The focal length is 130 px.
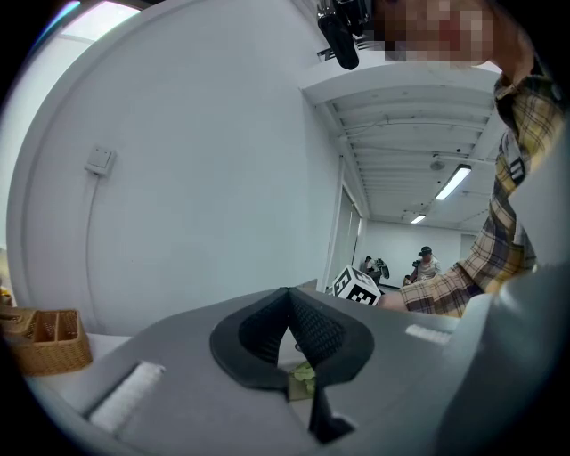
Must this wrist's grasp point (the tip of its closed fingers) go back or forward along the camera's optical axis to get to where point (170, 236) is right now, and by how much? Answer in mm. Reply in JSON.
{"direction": "forward", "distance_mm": 281}

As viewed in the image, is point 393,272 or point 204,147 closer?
point 204,147

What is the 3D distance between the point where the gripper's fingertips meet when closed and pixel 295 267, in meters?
0.987

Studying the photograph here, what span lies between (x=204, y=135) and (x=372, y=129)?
1.824 meters

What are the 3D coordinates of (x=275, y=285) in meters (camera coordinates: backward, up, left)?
(-0.881, -0.413, 0.067)

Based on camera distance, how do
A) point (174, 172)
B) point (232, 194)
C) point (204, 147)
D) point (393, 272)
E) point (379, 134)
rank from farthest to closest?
point (393, 272), point (379, 134), point (232, 194), point (204, 147), point (174, 172)

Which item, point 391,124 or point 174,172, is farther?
point 391,124

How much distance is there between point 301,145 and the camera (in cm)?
94.5

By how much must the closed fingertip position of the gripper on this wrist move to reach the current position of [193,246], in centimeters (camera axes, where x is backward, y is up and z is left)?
(-35.1, -2.6, 36.4)

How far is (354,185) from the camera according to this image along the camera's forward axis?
244.4 cm

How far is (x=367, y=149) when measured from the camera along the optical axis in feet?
5.382

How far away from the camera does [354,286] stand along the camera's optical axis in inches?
7.99

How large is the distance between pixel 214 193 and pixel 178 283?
1.267 feet

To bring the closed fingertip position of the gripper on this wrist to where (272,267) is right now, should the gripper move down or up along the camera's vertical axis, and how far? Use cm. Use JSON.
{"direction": "down", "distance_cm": 21.6}

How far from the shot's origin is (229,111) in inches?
18.99

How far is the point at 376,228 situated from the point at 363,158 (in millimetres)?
3564

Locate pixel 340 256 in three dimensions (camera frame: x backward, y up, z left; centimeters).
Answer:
(-289.0, -71.1, -125.7)

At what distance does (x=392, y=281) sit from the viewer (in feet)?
12.772

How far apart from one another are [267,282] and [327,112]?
5.233ft

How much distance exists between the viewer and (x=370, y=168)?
206.7 centimetres

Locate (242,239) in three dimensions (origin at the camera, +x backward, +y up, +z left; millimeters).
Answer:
(-642, -66, 210)

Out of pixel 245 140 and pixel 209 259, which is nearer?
pixel 209 259

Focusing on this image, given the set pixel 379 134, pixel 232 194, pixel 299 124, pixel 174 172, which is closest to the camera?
pixel 174 172

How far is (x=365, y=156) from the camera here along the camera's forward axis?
1.805m

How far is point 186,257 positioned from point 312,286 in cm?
124.7

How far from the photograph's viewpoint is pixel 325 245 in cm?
154.2

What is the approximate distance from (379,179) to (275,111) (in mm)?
2530
